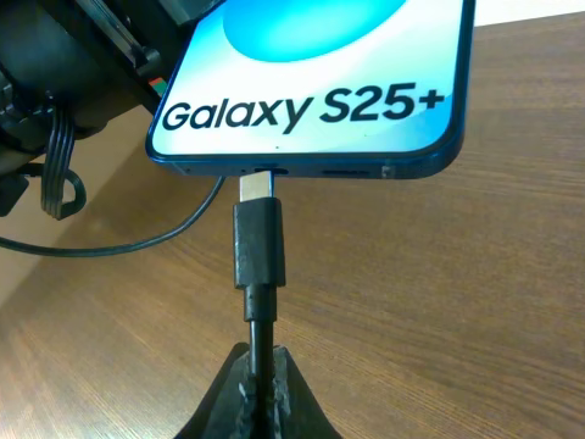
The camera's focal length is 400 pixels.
> Where along the depth axis is point (446, 96), counting from the camera? No need to be exact.
roughly 7 cm
> Do you think point (354, 234) or point (568, 306) is closer to the camera?
point (568, 306)
> What depth would a depth sensor at the camera report for point (361, 351)? No need to be exact.
roughly 32 cm
> Tell me the distance from the camera to point (436, 270). No need to be exact.
roughly 34 cm
> Is point (171, 17) or point (562, 153) the nearer one?
point (171, 17)
> How far apart, point to point, are point (446, 96) and point (562, 153)? No need to be exact.
roughly 34 cm
